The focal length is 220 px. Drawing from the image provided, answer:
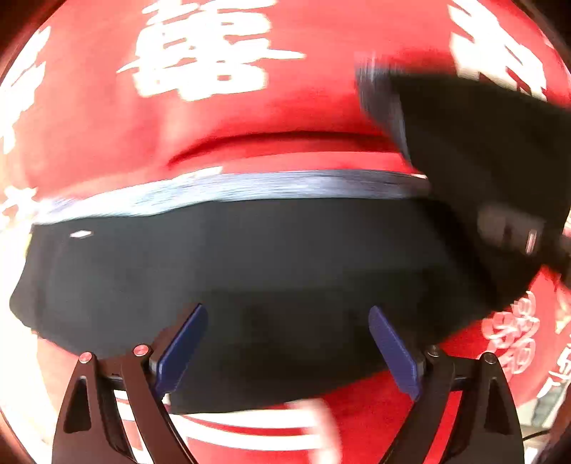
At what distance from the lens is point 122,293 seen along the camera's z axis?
192 mm

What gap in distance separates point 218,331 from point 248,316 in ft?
0.102

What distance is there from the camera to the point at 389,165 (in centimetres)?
26.2

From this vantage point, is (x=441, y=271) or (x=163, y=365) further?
(x=441, y=271)

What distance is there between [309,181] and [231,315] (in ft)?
0.507

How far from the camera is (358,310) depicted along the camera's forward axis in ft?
0.629

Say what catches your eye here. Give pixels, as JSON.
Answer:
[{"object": "red cloth", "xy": [214, 114]}]

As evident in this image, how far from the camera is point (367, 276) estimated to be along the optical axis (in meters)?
0.206

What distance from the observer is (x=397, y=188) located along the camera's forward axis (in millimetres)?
235

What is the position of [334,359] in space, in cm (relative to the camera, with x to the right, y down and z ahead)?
(4.2, 10.4, 17.3)

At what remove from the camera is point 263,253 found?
8.54 inches

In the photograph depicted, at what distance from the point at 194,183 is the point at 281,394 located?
224mm

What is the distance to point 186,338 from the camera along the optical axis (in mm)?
95

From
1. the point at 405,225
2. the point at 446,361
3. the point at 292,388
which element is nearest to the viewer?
the point at 446,361

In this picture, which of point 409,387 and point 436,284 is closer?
point 409,387

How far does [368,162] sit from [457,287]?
0.642ft

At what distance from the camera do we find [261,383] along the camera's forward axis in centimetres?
16.2

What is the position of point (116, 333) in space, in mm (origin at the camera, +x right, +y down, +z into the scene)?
(-182, 97, 169)
